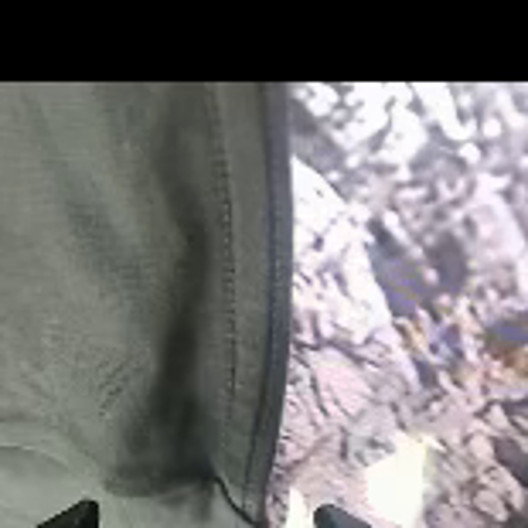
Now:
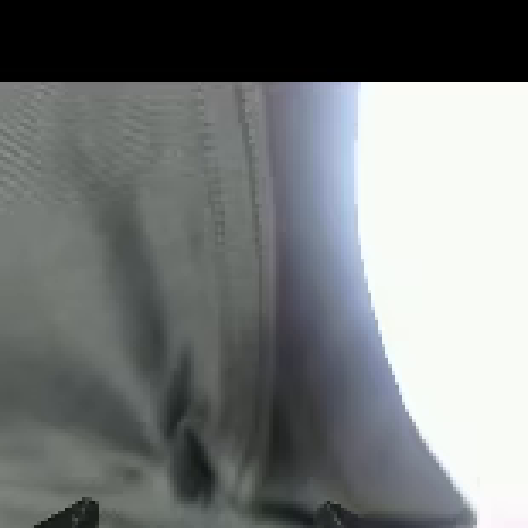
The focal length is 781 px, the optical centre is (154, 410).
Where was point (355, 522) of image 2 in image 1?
on the gripper
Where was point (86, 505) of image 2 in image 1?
on the gripper
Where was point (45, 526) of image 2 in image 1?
on the gripper
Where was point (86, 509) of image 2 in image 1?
on the gripper
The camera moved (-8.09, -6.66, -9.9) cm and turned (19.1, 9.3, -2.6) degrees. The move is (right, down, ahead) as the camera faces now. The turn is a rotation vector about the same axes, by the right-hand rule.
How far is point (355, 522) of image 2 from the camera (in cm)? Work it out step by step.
Same point in image 1: it moves with the camera, so can't triangulate
Depth ~ 15.2 cm
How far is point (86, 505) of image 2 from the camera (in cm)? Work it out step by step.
Same point in image 1: it moves with the camera, so can't triangulate
Depth ~ 16.2 cm
